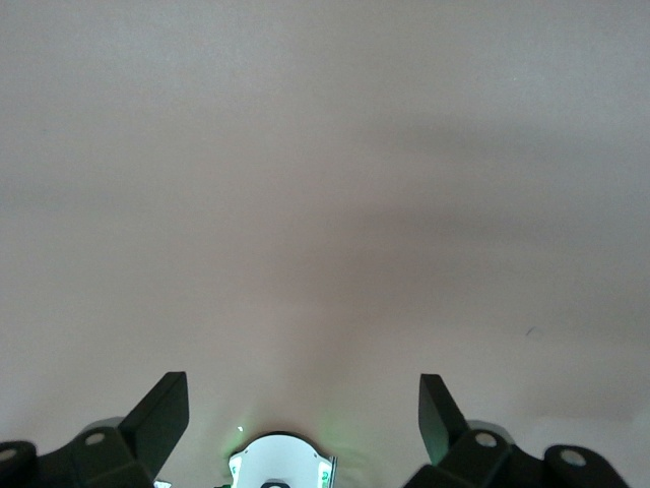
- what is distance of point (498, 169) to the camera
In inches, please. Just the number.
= 19.8
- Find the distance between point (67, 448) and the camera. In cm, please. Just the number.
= 9.6
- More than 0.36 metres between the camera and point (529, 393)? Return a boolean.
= True
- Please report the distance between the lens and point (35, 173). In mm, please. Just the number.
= 527
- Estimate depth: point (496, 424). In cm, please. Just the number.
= 71.8
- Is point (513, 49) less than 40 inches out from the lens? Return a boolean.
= True
